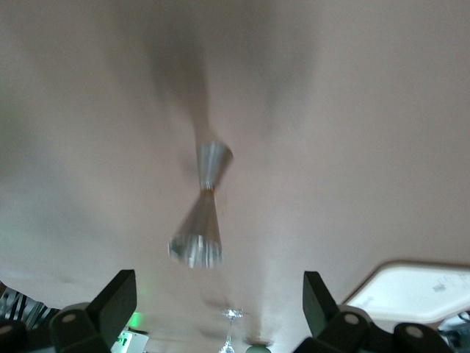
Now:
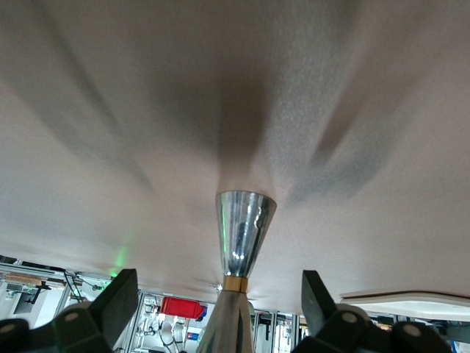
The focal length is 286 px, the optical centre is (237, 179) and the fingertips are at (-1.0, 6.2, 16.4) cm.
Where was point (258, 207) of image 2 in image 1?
[216, 163]
